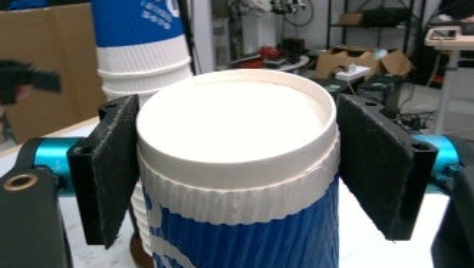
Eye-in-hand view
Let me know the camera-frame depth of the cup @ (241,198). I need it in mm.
I'd say 71 mm.

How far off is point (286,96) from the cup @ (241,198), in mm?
Estimated: 44 mm.

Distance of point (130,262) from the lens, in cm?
32.6 cm, roughly.

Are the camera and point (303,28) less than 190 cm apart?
no

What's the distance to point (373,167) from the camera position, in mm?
Depth: 85 mm.

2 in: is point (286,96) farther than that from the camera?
yes

